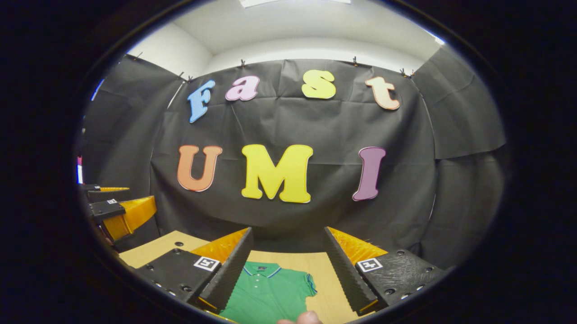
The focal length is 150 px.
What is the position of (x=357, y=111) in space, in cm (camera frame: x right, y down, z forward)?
(39.1, -35.7, 71.5)

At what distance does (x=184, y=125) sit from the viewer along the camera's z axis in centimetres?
75.3

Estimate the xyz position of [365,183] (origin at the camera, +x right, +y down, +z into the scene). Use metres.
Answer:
(0.387, 0.103, 0.657)

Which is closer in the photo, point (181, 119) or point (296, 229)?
point (296, 229)

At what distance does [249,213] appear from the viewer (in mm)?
683

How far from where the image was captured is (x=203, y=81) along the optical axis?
0.840 meters

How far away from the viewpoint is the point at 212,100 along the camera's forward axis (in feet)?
2.628

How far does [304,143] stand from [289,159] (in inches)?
4.68

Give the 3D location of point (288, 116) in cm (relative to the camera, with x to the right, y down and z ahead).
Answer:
(-0.5, -30.7, 74.2)

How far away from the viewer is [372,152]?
0.667 meters

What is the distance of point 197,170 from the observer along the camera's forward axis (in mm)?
698

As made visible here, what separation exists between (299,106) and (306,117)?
8.8 centimetres

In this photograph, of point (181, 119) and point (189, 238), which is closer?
point (189, 238)

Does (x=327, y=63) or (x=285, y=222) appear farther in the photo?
(x=327, y=63)

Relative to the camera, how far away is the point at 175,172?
686mm

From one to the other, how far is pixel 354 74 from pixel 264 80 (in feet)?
2.090

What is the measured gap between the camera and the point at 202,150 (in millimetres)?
723

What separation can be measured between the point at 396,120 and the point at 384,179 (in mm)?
430

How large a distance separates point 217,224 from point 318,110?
36.52 inches

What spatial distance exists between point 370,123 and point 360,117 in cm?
7.1

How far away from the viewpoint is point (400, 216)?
61.3cm
